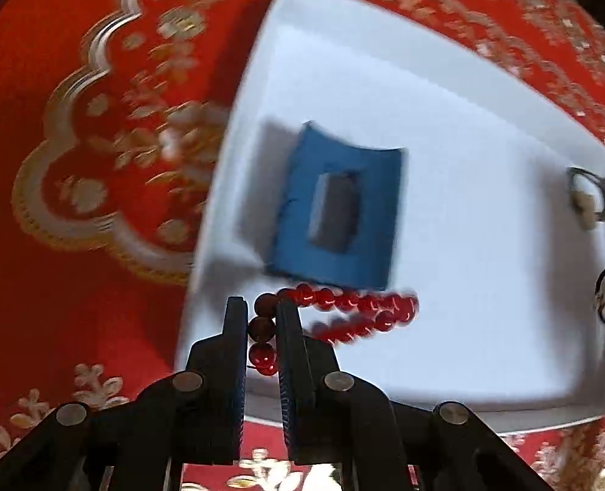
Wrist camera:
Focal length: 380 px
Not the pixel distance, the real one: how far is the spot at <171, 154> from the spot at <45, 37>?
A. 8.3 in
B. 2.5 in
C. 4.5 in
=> C
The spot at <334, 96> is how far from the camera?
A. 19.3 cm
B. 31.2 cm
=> A
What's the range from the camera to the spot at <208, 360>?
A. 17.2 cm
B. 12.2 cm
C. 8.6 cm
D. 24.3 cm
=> C
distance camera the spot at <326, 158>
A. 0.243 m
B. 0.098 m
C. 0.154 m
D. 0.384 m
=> C
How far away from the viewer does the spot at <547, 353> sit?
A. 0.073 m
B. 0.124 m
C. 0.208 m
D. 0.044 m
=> C
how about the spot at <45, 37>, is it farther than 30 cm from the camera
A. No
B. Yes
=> A
